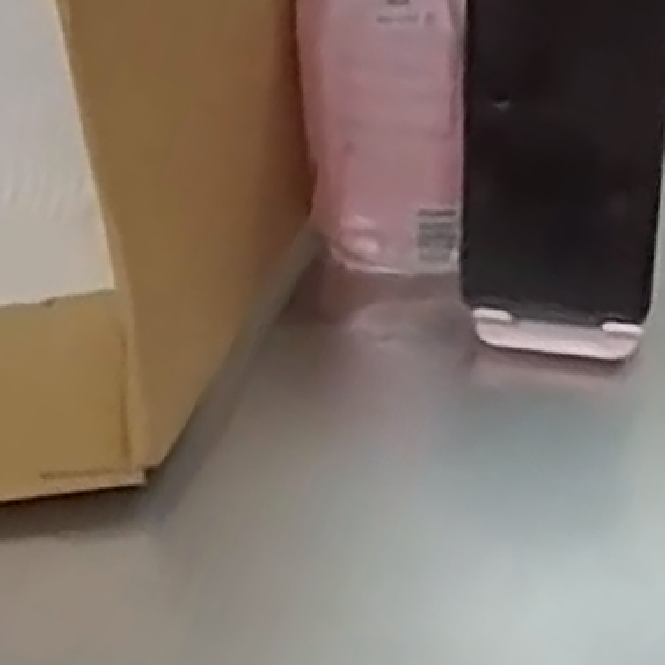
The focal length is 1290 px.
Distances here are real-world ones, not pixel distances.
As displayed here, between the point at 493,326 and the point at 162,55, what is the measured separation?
19.7 cm

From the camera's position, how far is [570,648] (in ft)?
1.607

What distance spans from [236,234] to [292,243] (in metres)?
0.088

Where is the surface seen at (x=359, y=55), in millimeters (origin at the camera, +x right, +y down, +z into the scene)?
(10, -105, 484)

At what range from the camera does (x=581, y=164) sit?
0.482m

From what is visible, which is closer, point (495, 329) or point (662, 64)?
point (662, 64)

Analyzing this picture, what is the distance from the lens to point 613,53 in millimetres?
460

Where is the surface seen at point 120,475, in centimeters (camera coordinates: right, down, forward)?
(-7.6, 5.2, 47.2)

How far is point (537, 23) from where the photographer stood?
46.1 centimetres

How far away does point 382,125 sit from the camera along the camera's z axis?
0.500 m

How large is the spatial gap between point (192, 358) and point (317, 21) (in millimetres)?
136

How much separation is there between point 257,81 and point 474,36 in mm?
81

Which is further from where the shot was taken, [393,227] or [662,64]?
[393,227]

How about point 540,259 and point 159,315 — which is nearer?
point 159,315

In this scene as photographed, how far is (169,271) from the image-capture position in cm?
44.6

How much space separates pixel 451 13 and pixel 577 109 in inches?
2.34

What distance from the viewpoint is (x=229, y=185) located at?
46.9cm

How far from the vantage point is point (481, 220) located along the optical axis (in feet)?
1.660

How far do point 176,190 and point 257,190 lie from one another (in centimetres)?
7.1

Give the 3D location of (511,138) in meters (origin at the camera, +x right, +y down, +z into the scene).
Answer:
(0.068, -0.074, 0.485)

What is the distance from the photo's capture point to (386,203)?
531 mm
